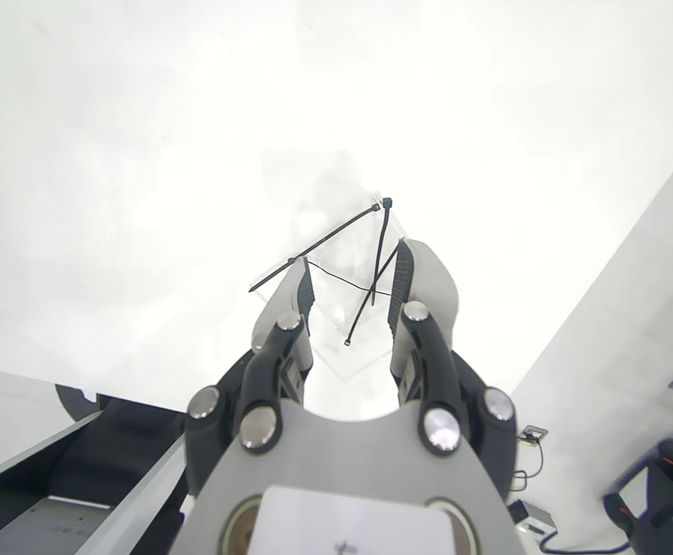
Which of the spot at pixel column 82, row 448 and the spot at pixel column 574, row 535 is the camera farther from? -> The spot at pixel column 574, row 535.
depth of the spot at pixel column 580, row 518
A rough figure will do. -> 144 cm.
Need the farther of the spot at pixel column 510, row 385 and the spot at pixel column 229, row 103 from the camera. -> The spot at pixel column 510, row 385.
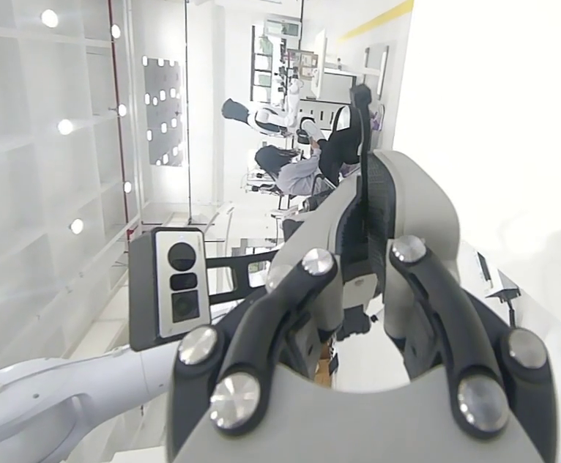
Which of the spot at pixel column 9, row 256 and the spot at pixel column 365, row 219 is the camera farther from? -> The spot at pixel column 9, row 256.
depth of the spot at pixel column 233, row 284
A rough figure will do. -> 29 cm.
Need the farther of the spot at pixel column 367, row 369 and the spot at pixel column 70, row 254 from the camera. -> The spot at pixel column 70, row 254.
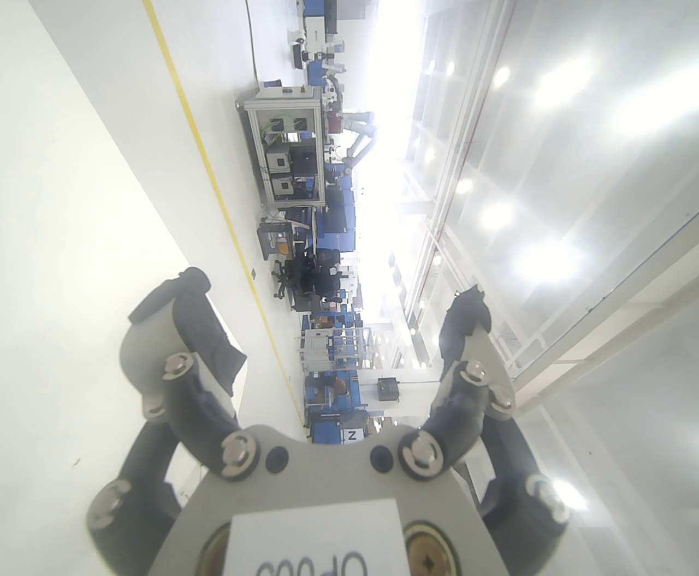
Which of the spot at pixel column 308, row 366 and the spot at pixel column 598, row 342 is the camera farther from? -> The spot at pixel column 308, row 366.
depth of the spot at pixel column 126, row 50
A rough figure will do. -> 124 cm.
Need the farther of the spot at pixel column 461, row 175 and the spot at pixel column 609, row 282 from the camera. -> The spot at pixel column 461, row 175.
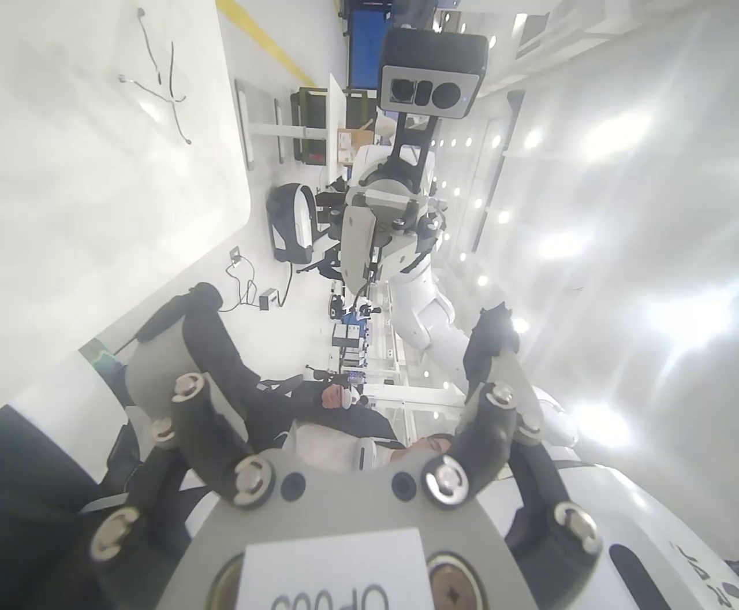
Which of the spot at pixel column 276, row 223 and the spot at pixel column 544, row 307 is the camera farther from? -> The spot at pixel column 544, row 307.
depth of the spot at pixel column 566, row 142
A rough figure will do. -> 385 cm.
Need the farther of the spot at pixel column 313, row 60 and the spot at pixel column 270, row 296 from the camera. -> The spot at pixel column 313, row 60.
